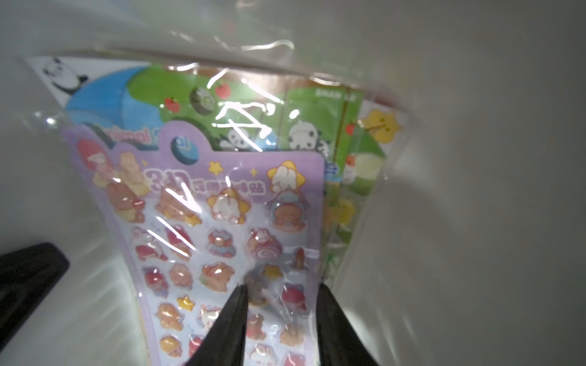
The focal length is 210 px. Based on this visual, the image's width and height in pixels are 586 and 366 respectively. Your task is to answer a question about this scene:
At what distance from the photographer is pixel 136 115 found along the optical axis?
6.8 centimetres

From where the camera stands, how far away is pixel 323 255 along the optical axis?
0.107 meters

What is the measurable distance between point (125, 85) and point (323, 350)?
0.363 ft

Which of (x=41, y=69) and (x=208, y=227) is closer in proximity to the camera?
(x=41, y=69)

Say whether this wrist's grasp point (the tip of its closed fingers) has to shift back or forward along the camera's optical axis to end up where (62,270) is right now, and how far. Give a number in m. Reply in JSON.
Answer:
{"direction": "back", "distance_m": 0.019}

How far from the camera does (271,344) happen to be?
0.392 feet

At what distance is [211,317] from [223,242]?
0.180 feet

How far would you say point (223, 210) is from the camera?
9.4 cm

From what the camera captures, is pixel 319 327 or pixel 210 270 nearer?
pixel 319 327

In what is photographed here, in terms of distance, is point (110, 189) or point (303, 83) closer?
point (303, 83)

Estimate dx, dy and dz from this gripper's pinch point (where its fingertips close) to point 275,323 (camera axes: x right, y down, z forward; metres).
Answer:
(-0.005, 0.025, 0.020)

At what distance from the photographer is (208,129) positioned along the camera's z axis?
70 mm

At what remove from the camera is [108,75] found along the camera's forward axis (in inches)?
2.58

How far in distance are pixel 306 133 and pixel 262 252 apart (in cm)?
6.4

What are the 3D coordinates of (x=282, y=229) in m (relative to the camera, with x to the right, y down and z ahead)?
(-0.001, 0.022, 0.096)

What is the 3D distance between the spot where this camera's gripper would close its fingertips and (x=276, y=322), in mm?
32

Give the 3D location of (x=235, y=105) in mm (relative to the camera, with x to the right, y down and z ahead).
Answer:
(-16, -22, 67)

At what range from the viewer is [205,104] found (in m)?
0.066

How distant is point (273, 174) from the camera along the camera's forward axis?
0.269 ft

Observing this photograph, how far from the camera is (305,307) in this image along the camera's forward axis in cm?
11.3

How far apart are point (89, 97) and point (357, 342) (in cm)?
11.6

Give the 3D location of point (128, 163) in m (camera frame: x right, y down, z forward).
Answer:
(-0.060, -0.006, 0.079)

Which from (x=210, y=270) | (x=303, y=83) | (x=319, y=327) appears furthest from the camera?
(x=210, y=270)

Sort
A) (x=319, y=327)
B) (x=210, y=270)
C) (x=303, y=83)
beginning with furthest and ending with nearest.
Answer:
1. (x=210, y=270)
2. (x=319, y=327)
3. (x=303, y=83)

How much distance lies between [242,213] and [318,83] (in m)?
0.061

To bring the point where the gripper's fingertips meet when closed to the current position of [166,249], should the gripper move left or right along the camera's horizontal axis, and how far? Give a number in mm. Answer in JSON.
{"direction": "left", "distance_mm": 62}

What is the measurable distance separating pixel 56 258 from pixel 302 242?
95 mm
